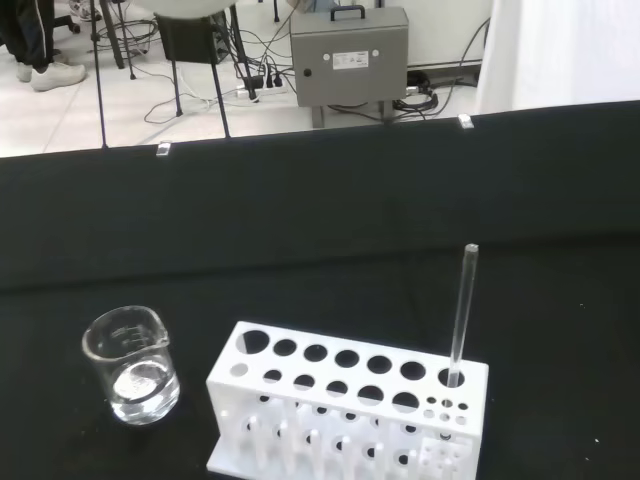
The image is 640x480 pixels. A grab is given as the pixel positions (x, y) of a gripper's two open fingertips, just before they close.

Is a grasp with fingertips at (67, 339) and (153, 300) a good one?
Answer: No

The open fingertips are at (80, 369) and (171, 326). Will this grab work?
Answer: Yes

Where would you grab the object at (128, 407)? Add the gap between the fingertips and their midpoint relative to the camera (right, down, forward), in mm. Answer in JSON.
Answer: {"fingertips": [[80, 372], [176, 332]], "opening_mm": 90, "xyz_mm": [-181, 104, 576]}

